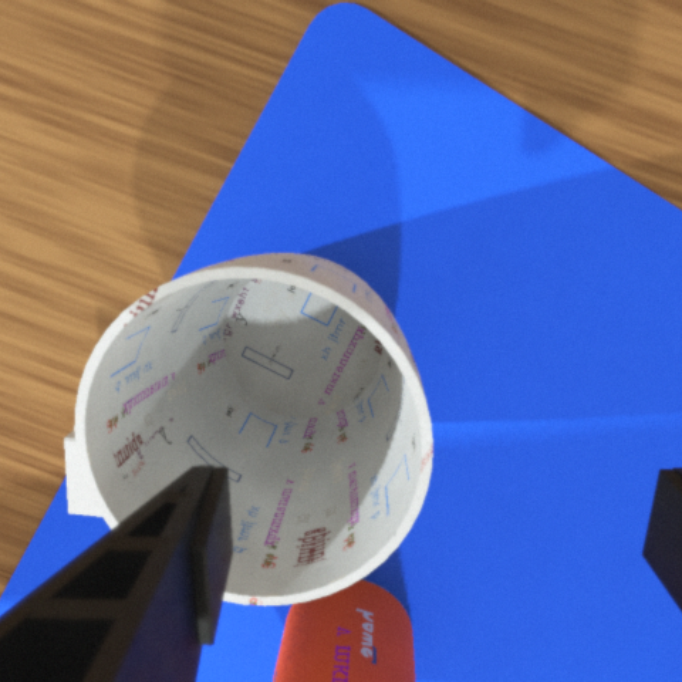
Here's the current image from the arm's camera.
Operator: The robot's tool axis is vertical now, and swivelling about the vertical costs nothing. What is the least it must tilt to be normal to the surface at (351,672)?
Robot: 90 degrees
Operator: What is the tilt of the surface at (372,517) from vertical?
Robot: 2 degrees
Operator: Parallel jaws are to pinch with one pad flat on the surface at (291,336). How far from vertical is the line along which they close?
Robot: 0 degrees
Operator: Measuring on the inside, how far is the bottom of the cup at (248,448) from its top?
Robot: 9.6 centimeters
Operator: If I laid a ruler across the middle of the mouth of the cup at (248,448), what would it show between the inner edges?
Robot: 7.9 centimeters
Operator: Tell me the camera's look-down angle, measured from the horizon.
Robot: 75 degrees
